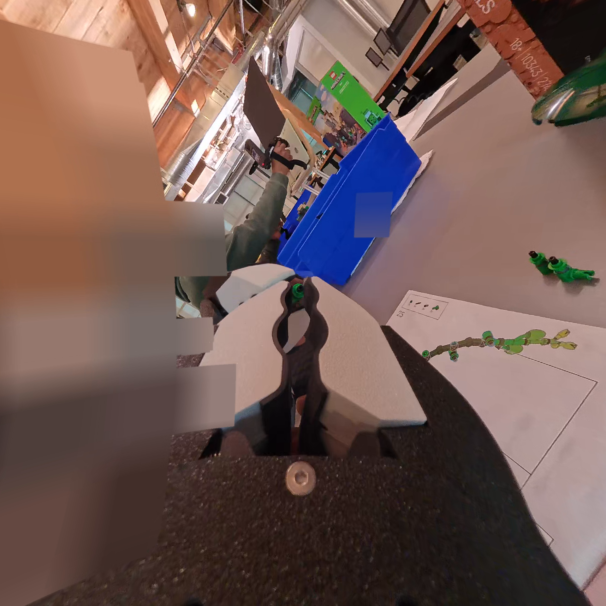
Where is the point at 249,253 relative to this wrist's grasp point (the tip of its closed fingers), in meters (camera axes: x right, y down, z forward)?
(-0.192, -0.169, 0.772)

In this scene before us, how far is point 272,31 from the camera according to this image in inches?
155.79

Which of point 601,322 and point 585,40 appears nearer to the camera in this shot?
point 601,322

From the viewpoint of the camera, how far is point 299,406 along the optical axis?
0.314 m

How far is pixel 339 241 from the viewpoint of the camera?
427mm

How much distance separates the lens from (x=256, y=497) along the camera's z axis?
0.047m

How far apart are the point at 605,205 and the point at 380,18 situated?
625.4cm

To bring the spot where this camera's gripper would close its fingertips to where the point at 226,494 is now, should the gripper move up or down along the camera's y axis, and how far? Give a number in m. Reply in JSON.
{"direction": "down", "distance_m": 0.046}

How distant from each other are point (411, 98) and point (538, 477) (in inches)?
105.32

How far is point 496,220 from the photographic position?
0.744 ft

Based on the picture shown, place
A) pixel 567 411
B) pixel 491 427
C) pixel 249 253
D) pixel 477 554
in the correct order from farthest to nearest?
pixel 249 253 → pixel 491 427 → pixel 567 411 → pixel 477 554

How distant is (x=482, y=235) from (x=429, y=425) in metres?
0.234

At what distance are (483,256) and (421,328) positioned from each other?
0.079 metres

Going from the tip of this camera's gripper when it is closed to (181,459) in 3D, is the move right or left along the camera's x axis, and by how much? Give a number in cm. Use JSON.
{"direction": "left", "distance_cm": 2.5}

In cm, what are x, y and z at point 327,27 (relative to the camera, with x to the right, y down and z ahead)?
(43.1, -492.7, 454.3)

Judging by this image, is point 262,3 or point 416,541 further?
point 262,3

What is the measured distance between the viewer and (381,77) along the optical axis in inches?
188.22

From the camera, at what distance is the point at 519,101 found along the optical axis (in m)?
0.302

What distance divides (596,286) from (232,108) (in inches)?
222.22

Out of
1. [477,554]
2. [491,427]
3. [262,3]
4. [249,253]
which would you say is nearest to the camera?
[477,554]

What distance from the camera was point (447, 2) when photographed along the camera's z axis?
201.4cm

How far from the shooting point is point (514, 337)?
0.158 metres

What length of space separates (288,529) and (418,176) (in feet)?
1.696

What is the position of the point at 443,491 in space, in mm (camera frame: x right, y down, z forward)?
(26, 35, 48)

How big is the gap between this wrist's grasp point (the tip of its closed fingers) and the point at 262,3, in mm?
6397

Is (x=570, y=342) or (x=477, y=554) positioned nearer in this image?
(x=477, y=554)

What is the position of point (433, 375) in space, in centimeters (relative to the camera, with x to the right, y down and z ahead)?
(3.9, 2.2, 7.5)
